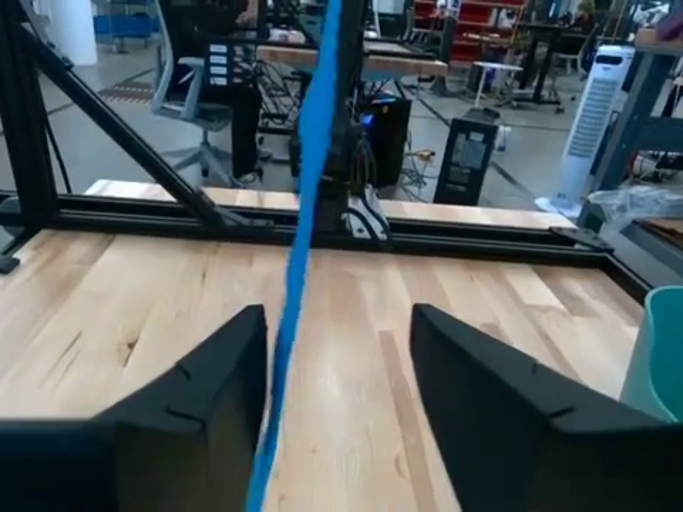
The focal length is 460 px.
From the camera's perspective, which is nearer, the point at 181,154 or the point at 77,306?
the point at 77,306

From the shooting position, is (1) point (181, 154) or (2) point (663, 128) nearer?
(2) point (663, 128)

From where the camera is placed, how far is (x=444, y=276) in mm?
565

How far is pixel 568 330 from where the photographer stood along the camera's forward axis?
49.5 cm

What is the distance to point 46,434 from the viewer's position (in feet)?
0.106

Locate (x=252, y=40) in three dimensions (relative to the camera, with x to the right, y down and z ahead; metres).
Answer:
(-0.381, -0.919, 1.932)

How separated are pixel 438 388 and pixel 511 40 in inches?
230.16

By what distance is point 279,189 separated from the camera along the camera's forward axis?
258.3 cm

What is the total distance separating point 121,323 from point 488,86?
18.632ft

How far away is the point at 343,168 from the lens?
21.10 inches

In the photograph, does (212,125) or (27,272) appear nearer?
(27,272)

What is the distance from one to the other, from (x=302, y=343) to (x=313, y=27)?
6.449ft

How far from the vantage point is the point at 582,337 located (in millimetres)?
485

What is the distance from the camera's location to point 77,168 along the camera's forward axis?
2.587 metres

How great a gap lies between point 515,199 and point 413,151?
85.0 cm

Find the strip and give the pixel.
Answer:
[305,214]

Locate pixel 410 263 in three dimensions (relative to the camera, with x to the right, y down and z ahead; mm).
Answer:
(84, 10, 584)

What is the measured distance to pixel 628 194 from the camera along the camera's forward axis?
1.662m
